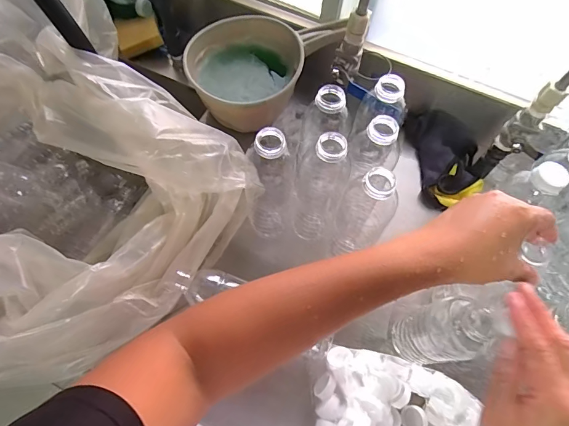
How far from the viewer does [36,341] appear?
43.3 cm

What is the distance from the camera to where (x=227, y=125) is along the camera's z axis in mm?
623

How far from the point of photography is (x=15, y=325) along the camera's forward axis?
440 mm

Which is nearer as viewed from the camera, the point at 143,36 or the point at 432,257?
the point at 432,257

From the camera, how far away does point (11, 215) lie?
620 mm

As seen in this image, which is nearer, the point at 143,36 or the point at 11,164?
the point at 11,164

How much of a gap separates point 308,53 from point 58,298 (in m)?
0.478

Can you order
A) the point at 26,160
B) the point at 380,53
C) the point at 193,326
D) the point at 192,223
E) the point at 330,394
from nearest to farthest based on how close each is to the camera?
the point at 193,326 → the point at 330,394 → the point at 192,223 → the point at 380,53 → the point at 26,160

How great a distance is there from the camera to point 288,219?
568mm

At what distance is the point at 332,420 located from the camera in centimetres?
44.2

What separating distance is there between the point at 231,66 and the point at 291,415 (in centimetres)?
51.8

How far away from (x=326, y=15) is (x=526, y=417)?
0.647 m

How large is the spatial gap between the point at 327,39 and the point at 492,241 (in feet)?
1.380

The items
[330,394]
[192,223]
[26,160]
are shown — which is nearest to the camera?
[330,394]

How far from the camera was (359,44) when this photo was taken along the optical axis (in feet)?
1.676

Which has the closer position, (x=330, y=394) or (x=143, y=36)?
(x=330, y=394)

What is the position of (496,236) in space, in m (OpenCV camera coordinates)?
(0.168, 0.018, 0.304)

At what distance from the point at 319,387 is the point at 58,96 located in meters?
0.512

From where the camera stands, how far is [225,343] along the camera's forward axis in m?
0.284

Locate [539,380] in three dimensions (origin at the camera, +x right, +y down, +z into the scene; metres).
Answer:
(0.182, 0.120, 0.274)

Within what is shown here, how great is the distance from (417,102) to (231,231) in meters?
0.398

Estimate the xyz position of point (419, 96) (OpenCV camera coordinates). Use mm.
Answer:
(235, -203, 669)

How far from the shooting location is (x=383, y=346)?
507mm
